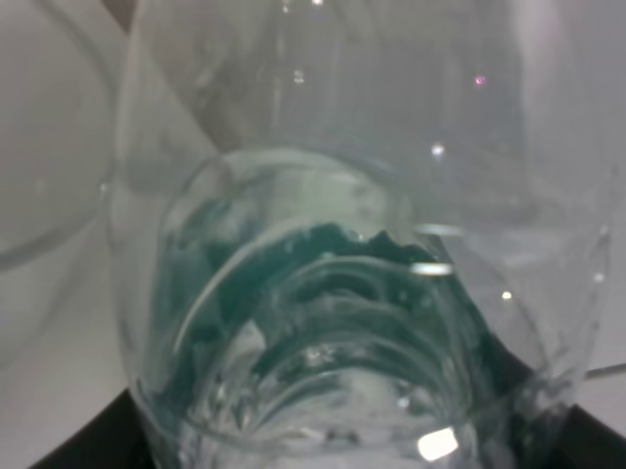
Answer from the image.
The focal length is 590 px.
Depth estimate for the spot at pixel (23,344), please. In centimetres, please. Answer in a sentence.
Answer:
Judging by eye, the spot at pixel (23,344) is 19.2 centimeters from the camera.
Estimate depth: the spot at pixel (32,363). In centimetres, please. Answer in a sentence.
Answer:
In camera coordinates, the spot at pixel (32,363) has a depth of 19.1 centimeters.
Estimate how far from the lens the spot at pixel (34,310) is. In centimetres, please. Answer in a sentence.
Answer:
In camera coordinates, the spot at pixel (34,310) has a depth of 19.8 centimeters.
